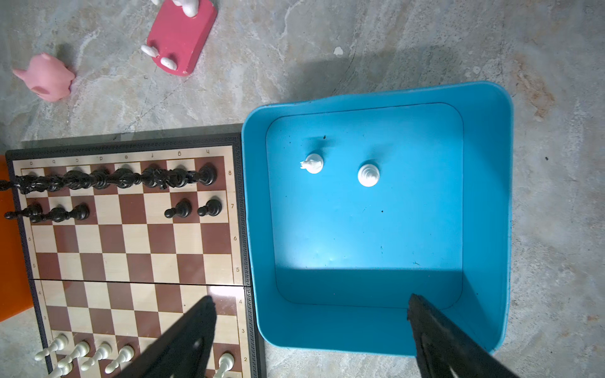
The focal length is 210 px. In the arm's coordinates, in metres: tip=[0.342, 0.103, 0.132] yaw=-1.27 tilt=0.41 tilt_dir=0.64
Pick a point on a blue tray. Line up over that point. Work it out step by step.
Blue tray: pixel (349, 246)
Going straight down, the gripper lands at: (325, 229)
Offset right in the image ~ 0.024 m
Offset up in the image ~ -0.016 m
Image right, in the arm's axes = (cos(yaw), sin(yaw)) = (cos(-1.27), sin(-1.27)) = (0.296, -0.955)
Image up, in the arm's axes = (-sin(yaw), cos(yaw)) = (0.955, 0.296)
Move = offset right * image right + offset up * image up = 0.024 * (0.296, -0.955) + (-0.016) * (0.955, 0.296) = (-0.008, -0.028) m
Target = tip + move = (0.342, 0.103) + (-0.008, -0.028) = (0.334, 0.075) m
Distance to move = sqrt((-0.008)**2 + (-0.028)**2) = 0.029 m
Lined up before moving (within 0.02 m)? 0.029 >= 0.02, so no
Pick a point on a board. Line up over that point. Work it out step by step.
Board: pixel (120, 269)
Going straight down, the gripper lands at: (325, 229)
Offset right in the image ~ -0.230 m
Offset up in the image ~ -0.048 m
Image right, in the arm's axes = (cos(yaw), sin(yaw)) = (cos(-1.27), sin(-1.27)) = (0.296, -0.955)
Image up, in the arm's axes = (-sin(yaw), cos(yaw)) = (0.955, 0.296)
Move = offset right * image right + offset up * image up = -0.230 * (0.296, -0.955) + (-0.048) * (0.955, 0.296) = (-0.114, 0.205) m
Target = tip + move = (0.342, 0.103) + (-0.114, 0.205) = (0.228, 0.308) m
Distance to move = sqrt((-0.114)**2 + 0.205**2) = 0.235 m
Lined up before moving (within 0.02 m)? 0.235 >= 0.02, so no
